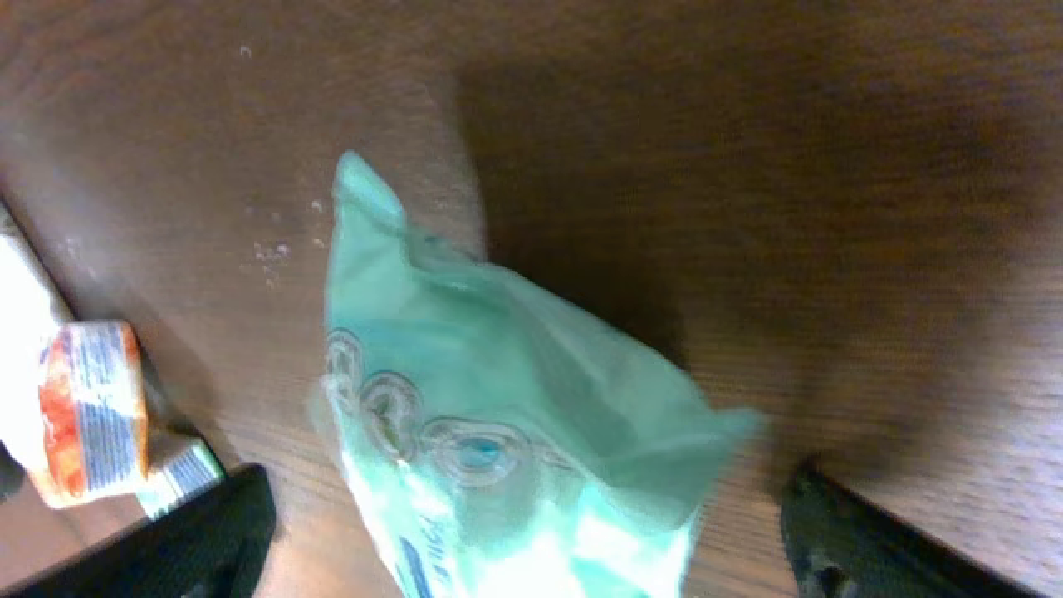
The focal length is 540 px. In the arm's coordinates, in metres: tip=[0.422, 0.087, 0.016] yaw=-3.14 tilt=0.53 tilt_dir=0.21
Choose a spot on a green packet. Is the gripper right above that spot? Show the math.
Green packet: at (533, 446)
Where the gripper would land: (525, 495)
Gap right in the image ≈ 0.003 m
Gap up in the image ≈ 0.017 m
Image right, in the arm's axes = (cos(yaw), sin(yaw)) = (cos(-3.14), sin(-3.14)) = (-1.000, -0.002)
Image up, in the arm's axes = (-sin(yaw), cos(yaw)) = (0.002, -1.000)
Move = gap right · image right + gap up · image up = 0.003 · (-1.000, -0.002) + 0.017 · (0.002, -1.000) = (-0.003, -0.017) m
Target = tip + move = (0.422, 0.087) + (-0.003, -0.017) = (0.419, 0.070) m
Distance to move = √((-0.003)² + (-0.017)²) = 0.017 m
Lined up (within 0.02 m)? 0.017 < 0.02, so yes
